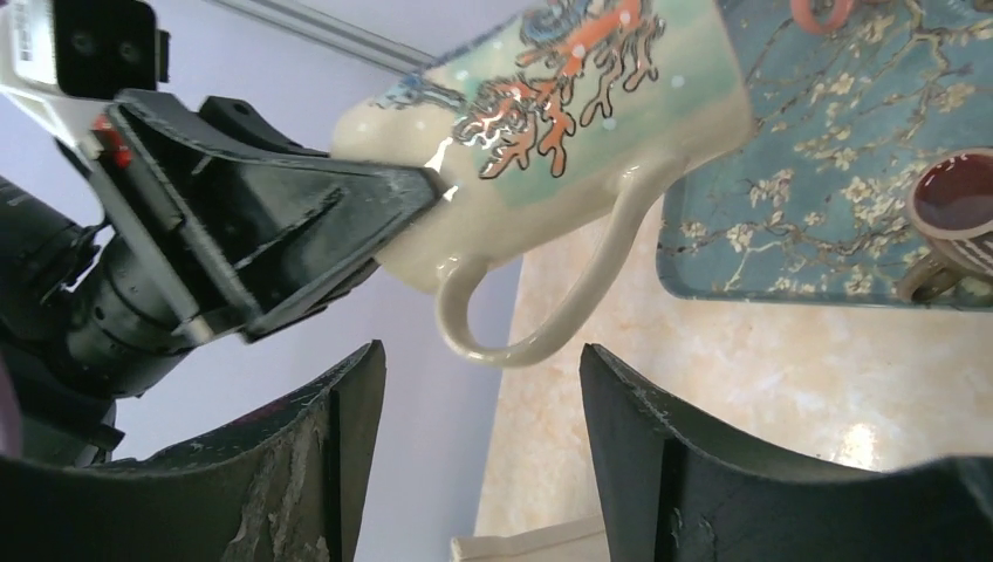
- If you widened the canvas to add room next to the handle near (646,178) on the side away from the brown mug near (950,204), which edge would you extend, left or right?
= left
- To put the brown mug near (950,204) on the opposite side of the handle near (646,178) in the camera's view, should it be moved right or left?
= left
